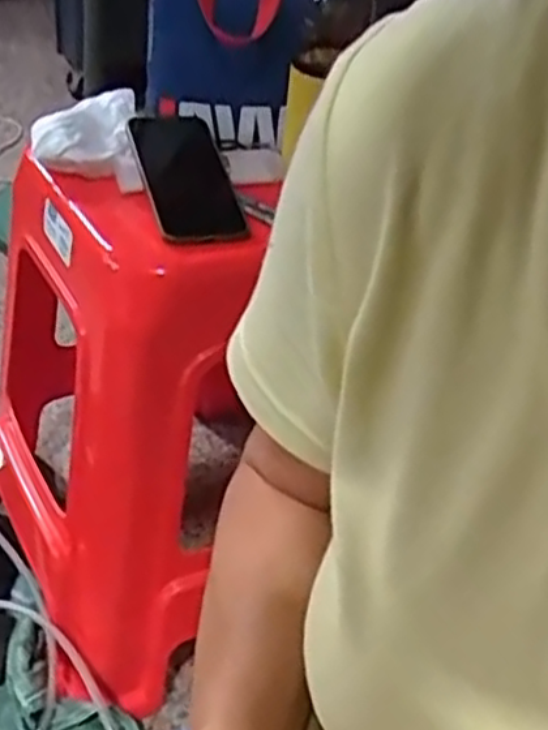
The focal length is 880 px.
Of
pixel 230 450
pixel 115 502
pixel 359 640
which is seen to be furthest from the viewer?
pixel 230 450

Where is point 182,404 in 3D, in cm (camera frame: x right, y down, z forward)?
(-7.8, 3.4, 74.7)

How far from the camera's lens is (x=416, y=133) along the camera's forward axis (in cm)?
25.1

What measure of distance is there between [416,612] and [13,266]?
752 millimetres

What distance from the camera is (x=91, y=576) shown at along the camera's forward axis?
859mm

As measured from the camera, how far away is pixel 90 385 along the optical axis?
0.760 meters

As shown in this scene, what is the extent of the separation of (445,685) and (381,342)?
0.105 metres

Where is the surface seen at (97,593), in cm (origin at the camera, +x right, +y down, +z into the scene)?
(-17.6, 22.9, 86.8)

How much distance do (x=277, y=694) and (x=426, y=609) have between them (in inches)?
4.48

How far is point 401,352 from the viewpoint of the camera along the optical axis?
0.269 metres

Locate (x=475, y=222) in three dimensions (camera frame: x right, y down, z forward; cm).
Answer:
(5.5, -3.9, 24.6)

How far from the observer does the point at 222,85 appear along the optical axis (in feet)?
2.743

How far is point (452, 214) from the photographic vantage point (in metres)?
0.249

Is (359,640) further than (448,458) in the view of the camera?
Yes

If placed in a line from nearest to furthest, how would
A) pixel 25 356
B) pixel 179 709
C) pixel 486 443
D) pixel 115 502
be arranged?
pixel 486 443 < pixel 115 502 < pixel 179 709 < pixel 25 356

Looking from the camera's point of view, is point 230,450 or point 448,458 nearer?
point 448,458

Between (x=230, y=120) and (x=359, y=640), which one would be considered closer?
(x=359, y=640)

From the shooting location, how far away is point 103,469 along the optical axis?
0.792 meters

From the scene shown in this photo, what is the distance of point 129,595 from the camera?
861 mm

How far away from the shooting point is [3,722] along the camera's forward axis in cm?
87.9

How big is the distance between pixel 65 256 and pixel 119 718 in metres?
0.457

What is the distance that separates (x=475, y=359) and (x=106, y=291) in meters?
0.501

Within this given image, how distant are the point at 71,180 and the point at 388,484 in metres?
0.564
